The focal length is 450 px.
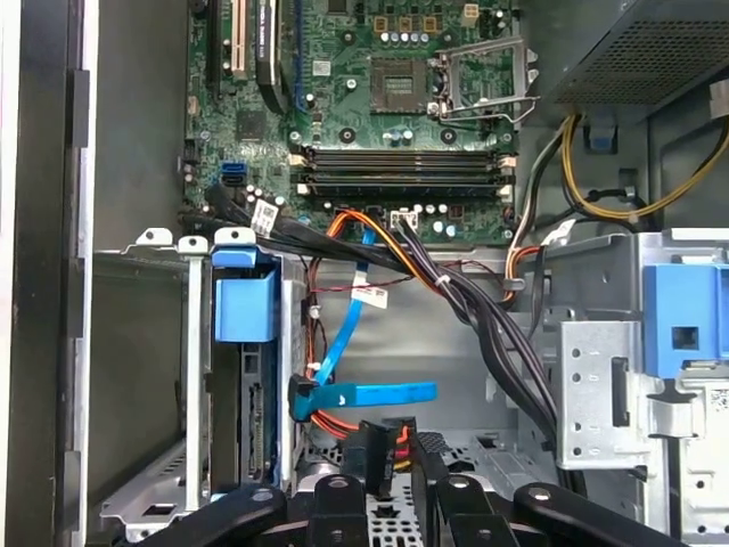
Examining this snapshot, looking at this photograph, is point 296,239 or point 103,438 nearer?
point 103,438

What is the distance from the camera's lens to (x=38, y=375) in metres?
0.171

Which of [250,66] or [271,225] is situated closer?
[271,225]

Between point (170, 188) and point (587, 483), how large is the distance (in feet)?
0.974

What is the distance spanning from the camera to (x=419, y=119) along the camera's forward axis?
335 millimetres

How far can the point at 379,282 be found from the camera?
11.84 inches

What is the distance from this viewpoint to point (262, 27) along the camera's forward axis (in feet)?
0.873

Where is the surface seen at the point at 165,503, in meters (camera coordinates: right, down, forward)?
(-0.088, 0.101, 0.202)

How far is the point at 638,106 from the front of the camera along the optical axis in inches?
12.24

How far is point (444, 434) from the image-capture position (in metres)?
0.341

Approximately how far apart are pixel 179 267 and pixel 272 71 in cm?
14.4

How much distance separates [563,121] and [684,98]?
0.247 ft

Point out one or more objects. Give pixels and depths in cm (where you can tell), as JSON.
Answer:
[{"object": "disk", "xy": [244, 393], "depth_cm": 19.2}, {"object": "black power connector", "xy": [376, 439], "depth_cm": 16.0}, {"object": "blue data cable", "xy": [367, 393]}]

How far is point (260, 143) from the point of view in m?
0.333

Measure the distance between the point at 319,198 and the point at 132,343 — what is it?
156mm

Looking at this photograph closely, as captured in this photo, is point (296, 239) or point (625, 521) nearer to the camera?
point (625, 521)

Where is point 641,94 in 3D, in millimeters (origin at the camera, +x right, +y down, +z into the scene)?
(182, -120, 291)

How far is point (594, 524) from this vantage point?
95 mm
